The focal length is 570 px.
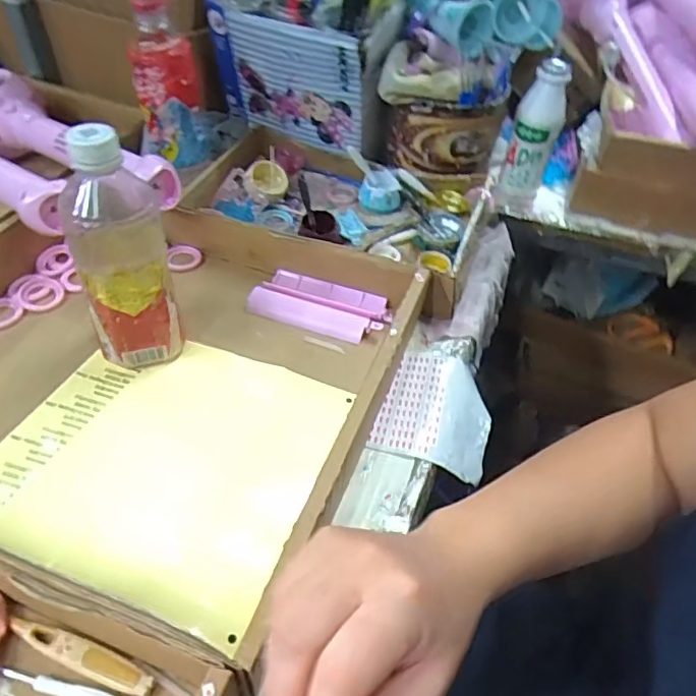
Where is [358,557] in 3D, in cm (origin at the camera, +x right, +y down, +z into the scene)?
(0.4, 8.6, 23.4)

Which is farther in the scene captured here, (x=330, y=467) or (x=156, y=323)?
(x=156, y=323)

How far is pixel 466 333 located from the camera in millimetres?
526

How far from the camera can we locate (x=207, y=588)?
1.145ft

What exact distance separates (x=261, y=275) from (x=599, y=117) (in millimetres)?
451

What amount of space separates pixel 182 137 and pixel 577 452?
18.88 inches

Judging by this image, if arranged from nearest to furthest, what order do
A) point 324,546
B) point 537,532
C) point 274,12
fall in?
point 324,546 → point 537,532 → point 274,12

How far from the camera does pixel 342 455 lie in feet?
1.184

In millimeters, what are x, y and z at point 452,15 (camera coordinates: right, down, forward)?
(104, -332, 569)

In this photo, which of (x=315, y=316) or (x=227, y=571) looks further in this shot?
(x=315, y=316)

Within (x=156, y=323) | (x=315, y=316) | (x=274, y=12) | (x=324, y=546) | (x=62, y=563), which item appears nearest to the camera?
(x=324, y=546)

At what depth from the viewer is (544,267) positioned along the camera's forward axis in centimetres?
90.6

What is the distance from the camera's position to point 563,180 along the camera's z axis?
72.6 cm

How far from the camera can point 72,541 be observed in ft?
1.157

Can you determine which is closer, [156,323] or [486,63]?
[156,323]

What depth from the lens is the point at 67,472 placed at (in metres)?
0.385

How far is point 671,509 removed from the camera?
0.332 metres

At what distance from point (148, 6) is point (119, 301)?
0.281 meters

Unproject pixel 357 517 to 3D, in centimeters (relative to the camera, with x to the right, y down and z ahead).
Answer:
(0.7, 11.9, 39.9)

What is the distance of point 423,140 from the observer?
618mm

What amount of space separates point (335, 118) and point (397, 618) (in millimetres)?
544

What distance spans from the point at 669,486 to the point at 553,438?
0.691 metres

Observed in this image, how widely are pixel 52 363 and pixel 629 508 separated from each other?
445 millimetres
